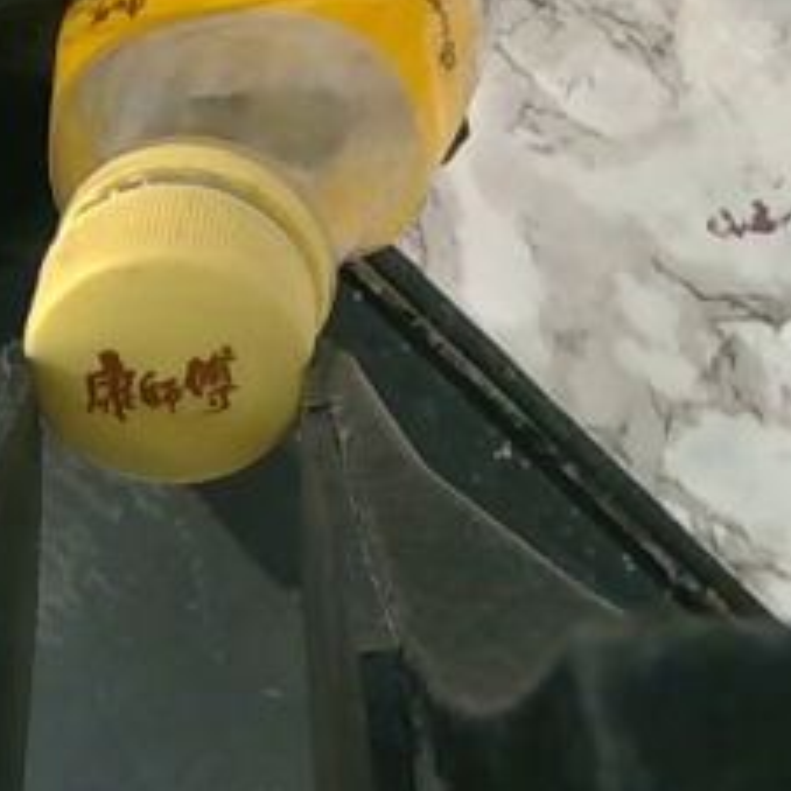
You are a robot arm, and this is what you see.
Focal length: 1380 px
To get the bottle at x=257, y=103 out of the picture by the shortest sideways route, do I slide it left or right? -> left
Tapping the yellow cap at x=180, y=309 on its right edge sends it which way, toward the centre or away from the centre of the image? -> away from the centre
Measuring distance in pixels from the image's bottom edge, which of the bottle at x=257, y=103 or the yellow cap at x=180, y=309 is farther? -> the bottle
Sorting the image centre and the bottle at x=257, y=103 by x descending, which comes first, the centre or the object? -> the centre
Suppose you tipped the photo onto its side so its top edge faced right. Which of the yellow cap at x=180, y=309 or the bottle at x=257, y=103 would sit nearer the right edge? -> the bottle
